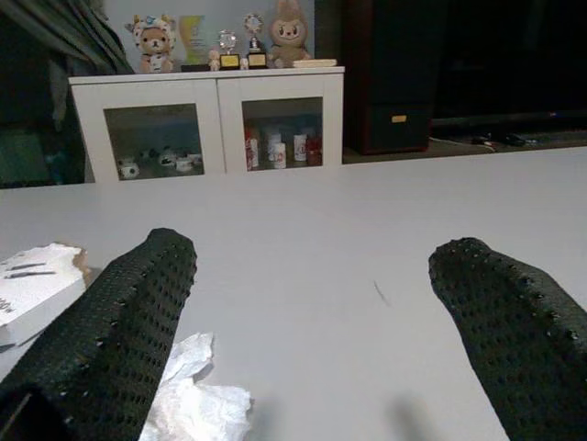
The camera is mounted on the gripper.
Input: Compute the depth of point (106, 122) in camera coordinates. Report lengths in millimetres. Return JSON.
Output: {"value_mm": 978}
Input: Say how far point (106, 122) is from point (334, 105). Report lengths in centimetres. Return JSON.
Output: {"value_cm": 61.9}
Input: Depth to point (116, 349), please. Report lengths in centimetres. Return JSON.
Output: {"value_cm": 6.2}
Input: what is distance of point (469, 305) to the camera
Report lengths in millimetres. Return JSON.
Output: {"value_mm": 91}
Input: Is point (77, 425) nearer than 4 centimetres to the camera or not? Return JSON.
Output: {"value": false}
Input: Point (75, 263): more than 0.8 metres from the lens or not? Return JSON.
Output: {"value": false}
